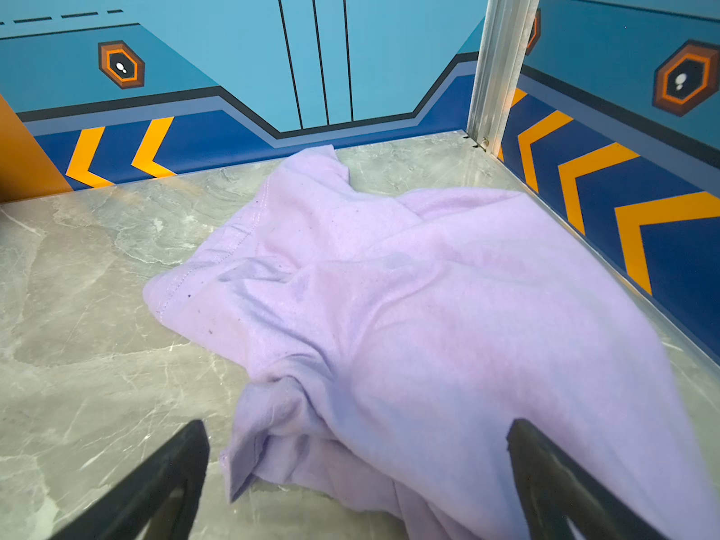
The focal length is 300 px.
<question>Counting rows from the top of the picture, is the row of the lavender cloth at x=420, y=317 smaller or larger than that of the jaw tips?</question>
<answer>Smaller</answer>
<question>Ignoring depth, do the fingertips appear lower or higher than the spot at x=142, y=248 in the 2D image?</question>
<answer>Lower</answer>
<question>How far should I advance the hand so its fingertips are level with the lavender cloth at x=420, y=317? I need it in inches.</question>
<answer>~2.5 in</answer>
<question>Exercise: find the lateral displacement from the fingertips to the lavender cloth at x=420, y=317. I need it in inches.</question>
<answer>Right 1.3 in</answer>
